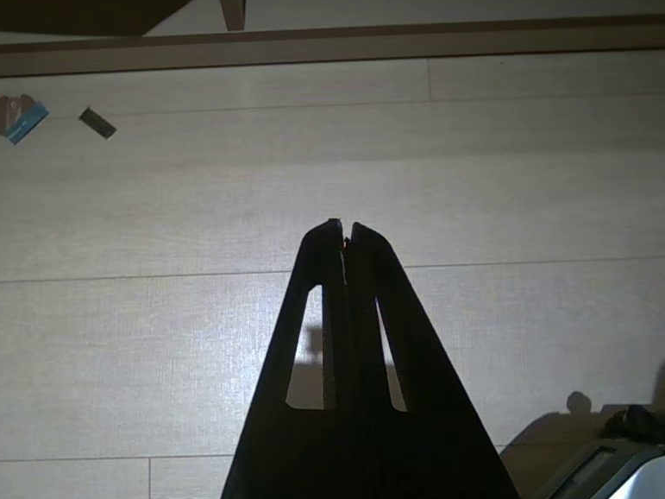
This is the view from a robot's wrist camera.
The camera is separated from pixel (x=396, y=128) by 66.3 cm.
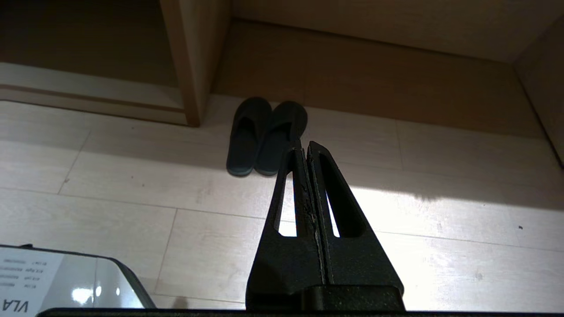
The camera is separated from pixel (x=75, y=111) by 79.3 cm.
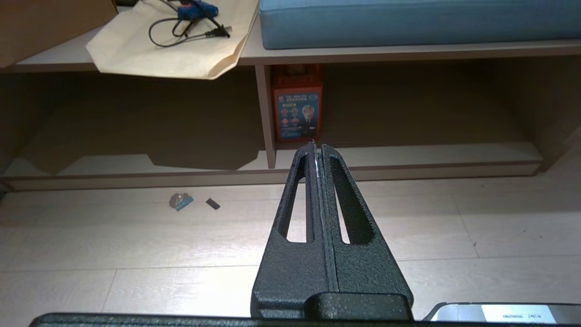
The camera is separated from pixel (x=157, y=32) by 61.3 cm.
